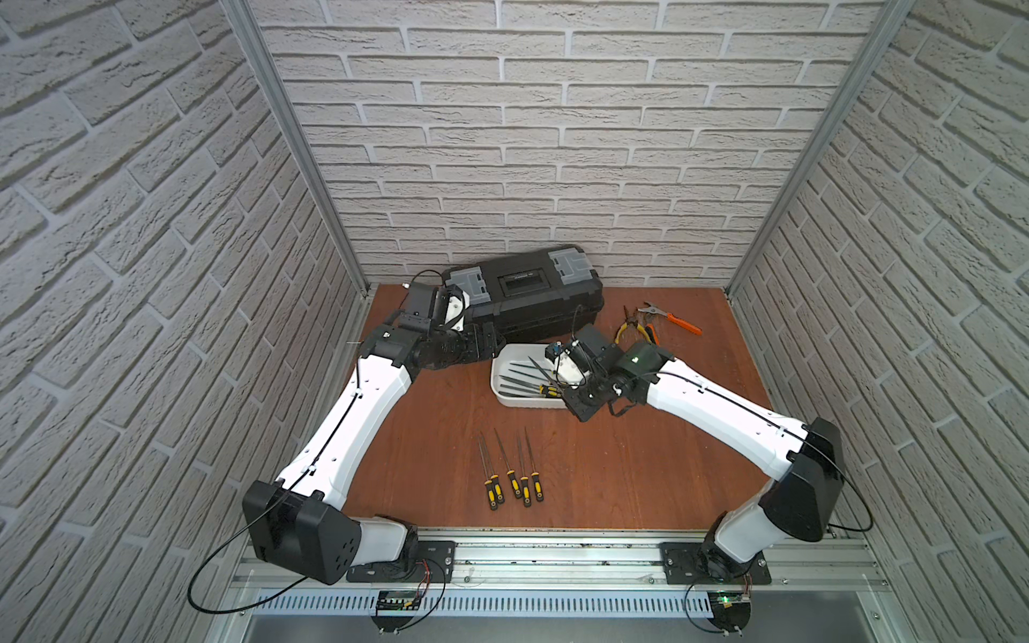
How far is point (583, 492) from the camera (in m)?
0.846
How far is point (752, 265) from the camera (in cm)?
115.6
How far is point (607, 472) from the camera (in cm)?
87.0
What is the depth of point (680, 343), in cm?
110.1
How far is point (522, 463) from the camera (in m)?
0.877
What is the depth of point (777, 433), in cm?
45.3
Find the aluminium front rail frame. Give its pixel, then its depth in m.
(624, 562), 0.771 m
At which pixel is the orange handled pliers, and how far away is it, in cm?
(649, 310), 116.1 cm
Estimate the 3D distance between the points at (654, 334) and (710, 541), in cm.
56.3
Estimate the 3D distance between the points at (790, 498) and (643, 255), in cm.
84.8
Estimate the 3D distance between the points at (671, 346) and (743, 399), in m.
0.615
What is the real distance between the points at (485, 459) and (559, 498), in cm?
18.4
